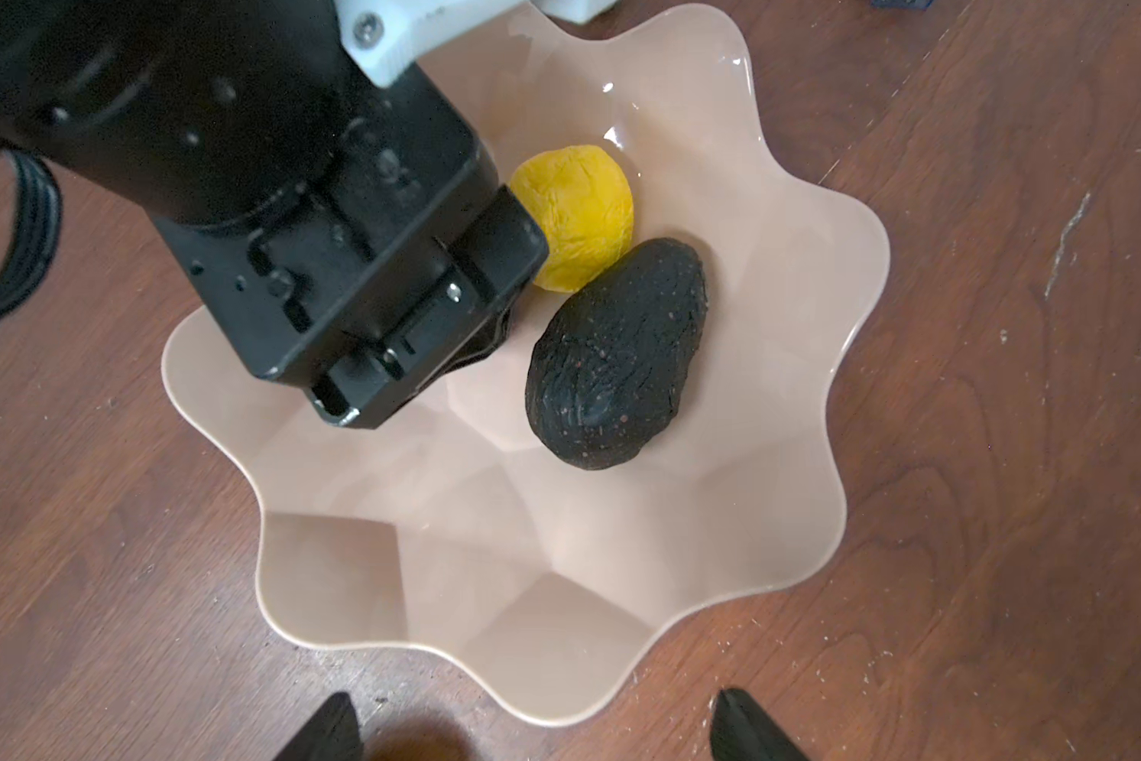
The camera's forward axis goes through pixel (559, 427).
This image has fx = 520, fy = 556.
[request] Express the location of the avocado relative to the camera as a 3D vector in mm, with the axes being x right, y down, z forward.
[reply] (27, -24, 183)
